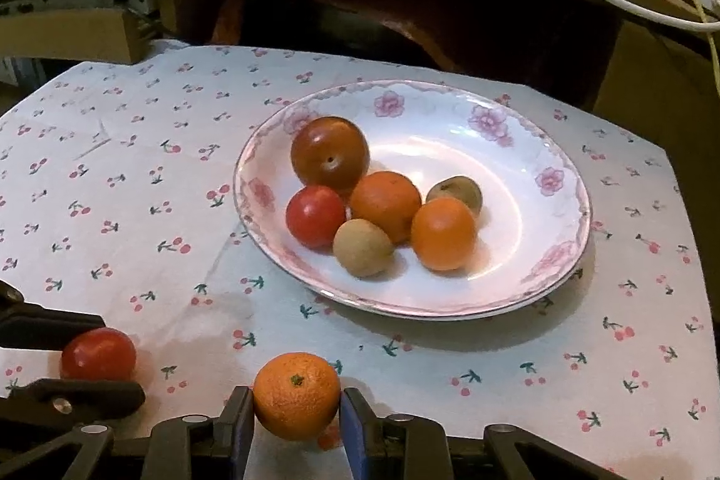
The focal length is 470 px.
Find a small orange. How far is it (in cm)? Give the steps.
Position in the image: (296, 395)
Endpoints: (296, 352), (296, 441)
Span in pixels = 441 - 352 = 89 px
True span ≈ 2.8 cm
Distance from the camera = focal length · true span / span in pixels = 470 · 2.8 / 89 = 14.8 cm
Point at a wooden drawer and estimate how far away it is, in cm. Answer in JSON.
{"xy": [22, 33], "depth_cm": 42.4}
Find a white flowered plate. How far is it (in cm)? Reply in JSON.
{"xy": [517, 171], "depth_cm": 24.2}
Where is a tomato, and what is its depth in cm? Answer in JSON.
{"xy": [97, 354], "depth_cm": 16.7}
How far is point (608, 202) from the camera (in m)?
0.243
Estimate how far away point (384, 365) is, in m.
0.190
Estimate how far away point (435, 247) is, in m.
0.196
